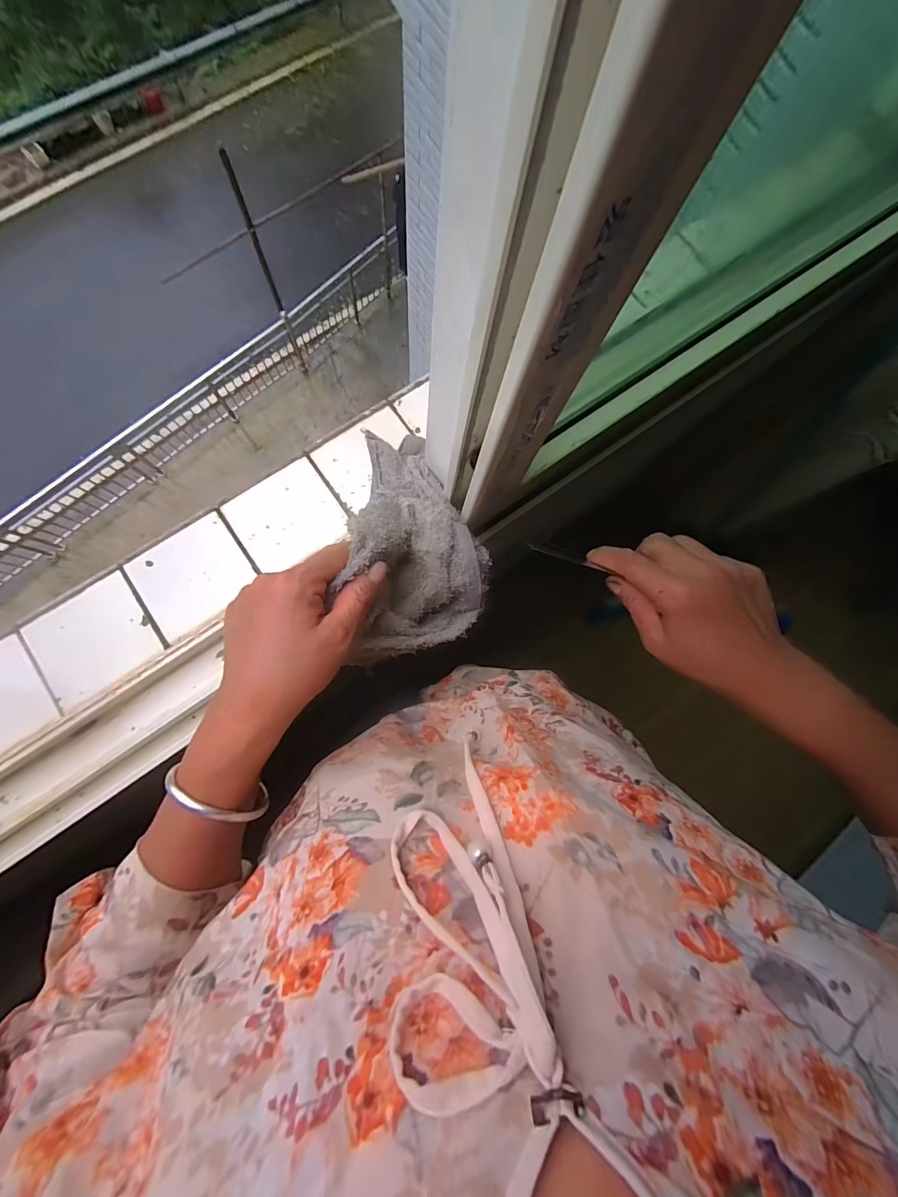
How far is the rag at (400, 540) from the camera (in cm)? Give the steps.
Endpoints: (415, 435), (362, 664)
Real size ≈ 19.3 cm
Apparent size = √((415 - 362)² + (664 - 435)²) = 235 px
Focal length ≈ 420 px
Distance from the camera = focal length · real size / apparent size = 420 · 19.3 / 235 = 34.5 cm
